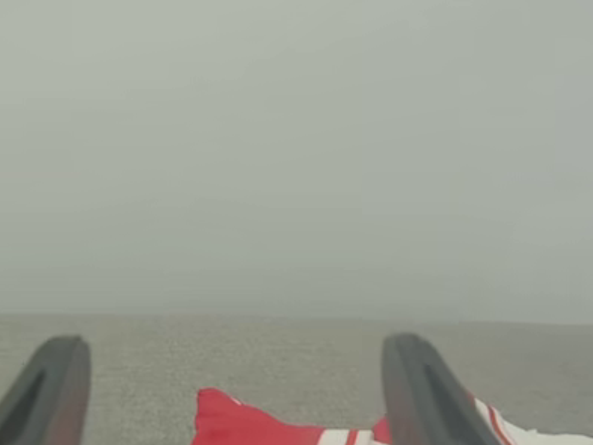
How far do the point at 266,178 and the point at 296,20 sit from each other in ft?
0.446

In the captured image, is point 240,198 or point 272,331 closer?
point 272,331

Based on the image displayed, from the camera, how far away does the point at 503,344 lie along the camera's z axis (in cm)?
51.2

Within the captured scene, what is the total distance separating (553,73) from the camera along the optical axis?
71.3 cm

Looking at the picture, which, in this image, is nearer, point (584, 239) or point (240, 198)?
point (240, 198)

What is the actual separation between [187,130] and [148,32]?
0.084m

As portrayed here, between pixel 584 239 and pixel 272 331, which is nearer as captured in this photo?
pixel 272 331

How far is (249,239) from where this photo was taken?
0.681 m

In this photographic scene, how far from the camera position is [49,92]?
1.934 feet

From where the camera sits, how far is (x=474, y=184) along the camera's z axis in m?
0.731

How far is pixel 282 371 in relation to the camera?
0.417 metres

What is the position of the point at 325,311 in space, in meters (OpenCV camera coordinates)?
(0.028, 0.088, 0.725)

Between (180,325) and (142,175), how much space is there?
208 mm

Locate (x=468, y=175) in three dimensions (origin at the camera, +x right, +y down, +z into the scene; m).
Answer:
(0.165, -0.044, 0.725)

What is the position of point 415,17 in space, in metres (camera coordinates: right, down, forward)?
(0.101, -0.175, 0.655)

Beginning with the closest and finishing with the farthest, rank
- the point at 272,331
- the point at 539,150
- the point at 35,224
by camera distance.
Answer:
the point at 272,331 → the point at 35,224 → the point at 539,150

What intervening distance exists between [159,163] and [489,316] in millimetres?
393

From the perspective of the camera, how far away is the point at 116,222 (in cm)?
64.1

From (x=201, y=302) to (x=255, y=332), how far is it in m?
0.230

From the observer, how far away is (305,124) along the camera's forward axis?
0.660m

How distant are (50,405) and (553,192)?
736mm

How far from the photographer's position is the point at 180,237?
2.174 ft

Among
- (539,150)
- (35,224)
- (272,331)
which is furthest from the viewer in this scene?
(539,150)
